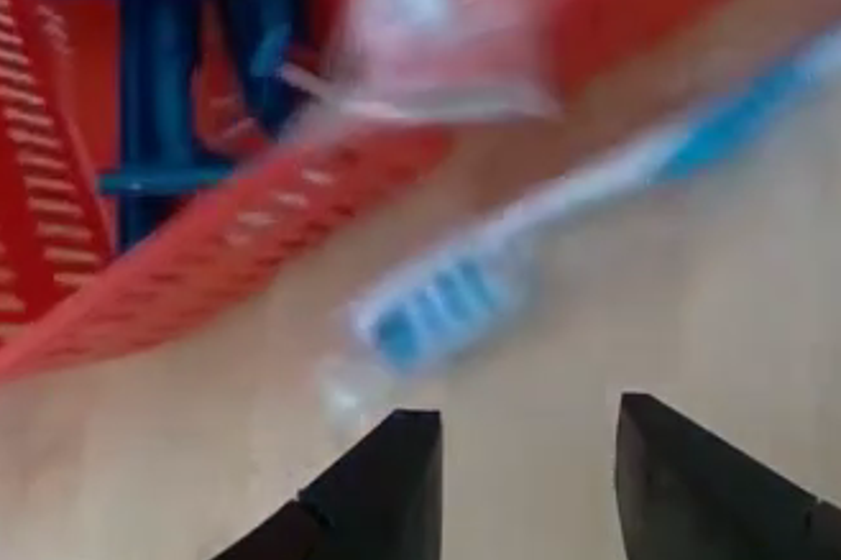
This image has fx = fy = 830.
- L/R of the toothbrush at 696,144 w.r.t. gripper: right
